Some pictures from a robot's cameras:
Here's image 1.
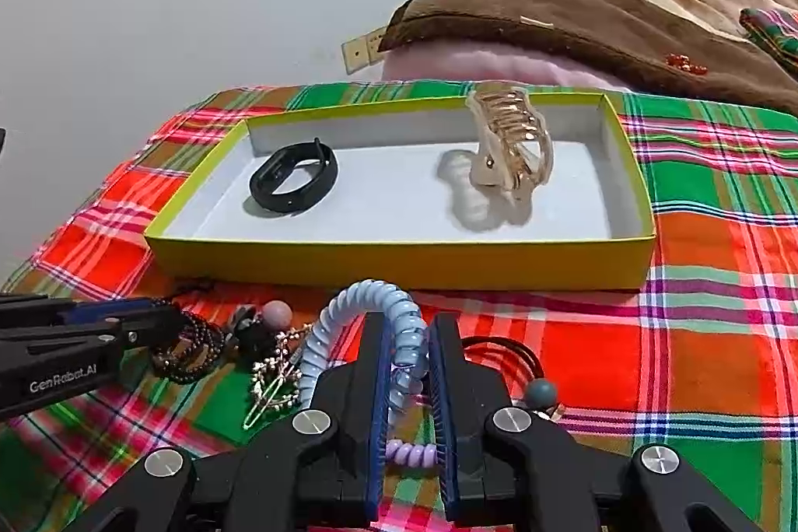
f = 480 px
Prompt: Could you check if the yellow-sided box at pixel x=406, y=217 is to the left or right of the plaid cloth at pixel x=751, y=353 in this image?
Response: left

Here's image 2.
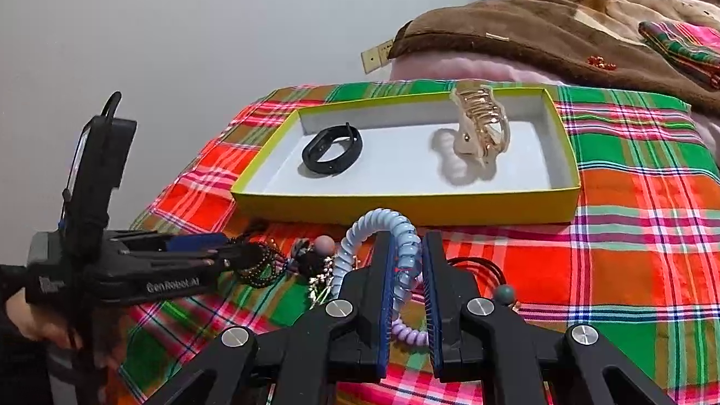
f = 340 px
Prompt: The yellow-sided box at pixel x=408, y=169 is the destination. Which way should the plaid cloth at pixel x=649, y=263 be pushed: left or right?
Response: left

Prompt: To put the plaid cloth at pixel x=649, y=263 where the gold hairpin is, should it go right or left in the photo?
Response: left

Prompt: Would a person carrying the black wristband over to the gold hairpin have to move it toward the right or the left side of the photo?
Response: right

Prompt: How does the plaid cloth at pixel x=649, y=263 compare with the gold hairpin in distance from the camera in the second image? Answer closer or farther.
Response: closer

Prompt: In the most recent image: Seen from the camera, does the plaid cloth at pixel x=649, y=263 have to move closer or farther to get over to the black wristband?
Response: farther

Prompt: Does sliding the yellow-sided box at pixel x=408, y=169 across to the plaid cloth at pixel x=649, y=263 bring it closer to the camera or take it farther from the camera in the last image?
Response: closer

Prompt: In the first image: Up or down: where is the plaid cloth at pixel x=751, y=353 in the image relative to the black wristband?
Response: down

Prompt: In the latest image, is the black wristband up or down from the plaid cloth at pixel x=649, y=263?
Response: up

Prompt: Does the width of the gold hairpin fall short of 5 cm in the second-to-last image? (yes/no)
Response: Yes

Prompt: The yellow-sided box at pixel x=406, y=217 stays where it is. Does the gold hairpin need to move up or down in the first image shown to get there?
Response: down

